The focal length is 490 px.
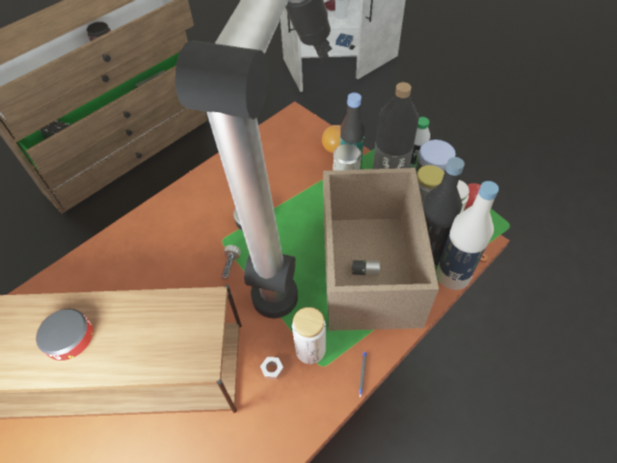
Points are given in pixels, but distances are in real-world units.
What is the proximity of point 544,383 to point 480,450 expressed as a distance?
334 mm

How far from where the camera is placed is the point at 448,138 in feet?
7.74

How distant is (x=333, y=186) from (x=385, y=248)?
0.638 ft

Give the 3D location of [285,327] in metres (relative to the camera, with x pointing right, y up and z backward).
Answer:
(-0.048, -0.204, -1.040)

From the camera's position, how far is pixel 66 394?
95.4cm

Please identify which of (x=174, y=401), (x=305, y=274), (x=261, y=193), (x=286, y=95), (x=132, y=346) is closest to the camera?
(x=261, y=193)

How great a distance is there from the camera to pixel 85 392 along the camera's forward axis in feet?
3.14

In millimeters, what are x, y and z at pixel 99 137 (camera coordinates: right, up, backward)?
(-845, 380, -1977)

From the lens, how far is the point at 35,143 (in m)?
1.99

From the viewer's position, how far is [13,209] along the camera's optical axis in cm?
217.3

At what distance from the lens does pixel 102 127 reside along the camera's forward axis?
6.433ft

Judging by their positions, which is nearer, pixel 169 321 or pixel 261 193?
pixel 261 193

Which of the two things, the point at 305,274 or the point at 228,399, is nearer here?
the point at 228,399

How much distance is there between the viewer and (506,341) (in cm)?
175.2

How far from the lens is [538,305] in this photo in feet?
6.01

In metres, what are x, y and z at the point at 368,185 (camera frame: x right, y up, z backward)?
(0.135, 0.103, -1.095)

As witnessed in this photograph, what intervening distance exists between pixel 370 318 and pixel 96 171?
162.6 centimetres

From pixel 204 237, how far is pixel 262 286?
287mm

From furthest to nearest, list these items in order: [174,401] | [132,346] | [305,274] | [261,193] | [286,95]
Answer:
[286,95]
[305,274]
[174,401]
[132,346]
[261,193]

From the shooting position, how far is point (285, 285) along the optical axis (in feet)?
3.13

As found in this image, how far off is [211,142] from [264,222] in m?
1.70

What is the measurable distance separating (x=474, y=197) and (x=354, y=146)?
1.017 ft

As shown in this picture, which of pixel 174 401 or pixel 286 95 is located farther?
pixel 286 95
